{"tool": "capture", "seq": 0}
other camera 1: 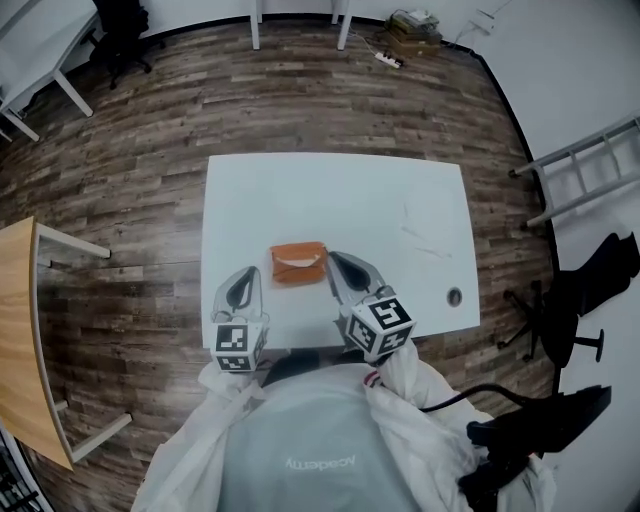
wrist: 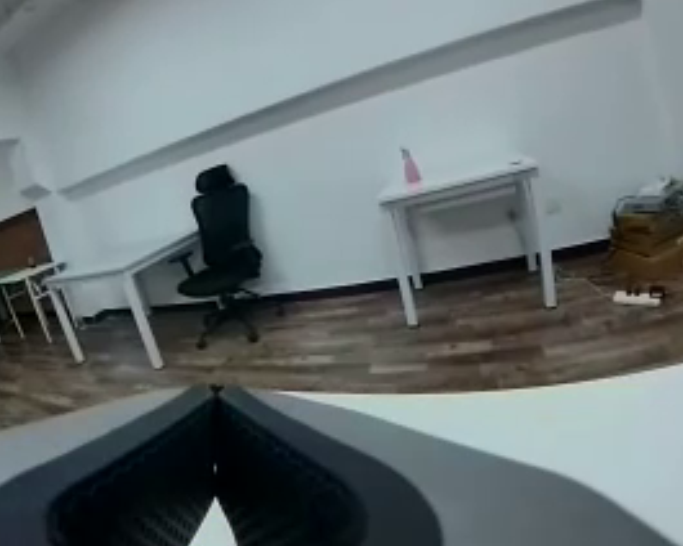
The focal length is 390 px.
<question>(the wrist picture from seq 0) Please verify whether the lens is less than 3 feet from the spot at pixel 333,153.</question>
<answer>no</answer>
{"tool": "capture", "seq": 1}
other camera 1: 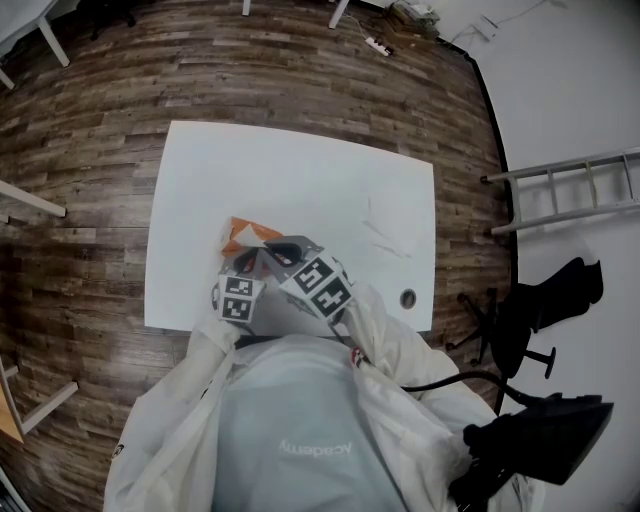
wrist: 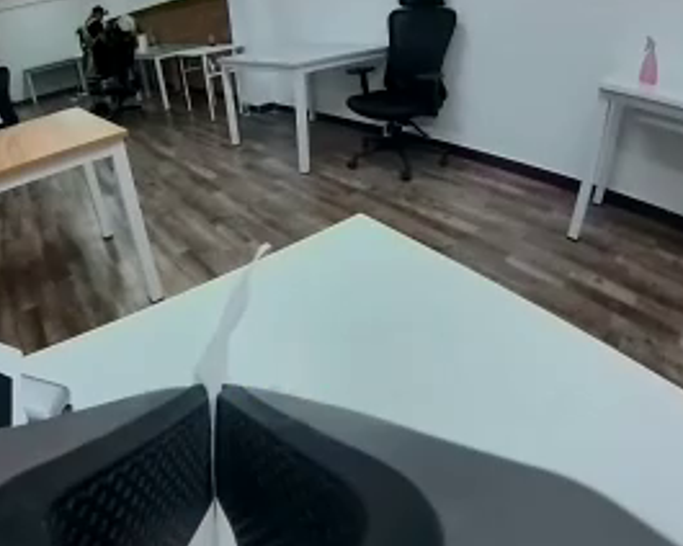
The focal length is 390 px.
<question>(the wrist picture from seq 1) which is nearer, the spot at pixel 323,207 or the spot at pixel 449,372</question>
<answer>the spot at pixel 449,372</answer>
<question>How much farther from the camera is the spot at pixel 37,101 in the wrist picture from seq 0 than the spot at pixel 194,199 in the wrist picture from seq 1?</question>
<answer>1.3 feet</answer>
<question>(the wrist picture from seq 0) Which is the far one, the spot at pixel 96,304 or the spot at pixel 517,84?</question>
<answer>the spot at pixel 96,304</answer>
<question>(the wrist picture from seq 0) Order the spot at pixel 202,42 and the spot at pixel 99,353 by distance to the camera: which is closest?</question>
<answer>the spot at pixel 202,42</answer>
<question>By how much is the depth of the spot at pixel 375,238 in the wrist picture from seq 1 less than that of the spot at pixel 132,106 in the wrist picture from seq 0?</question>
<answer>5.9 feet</answer>
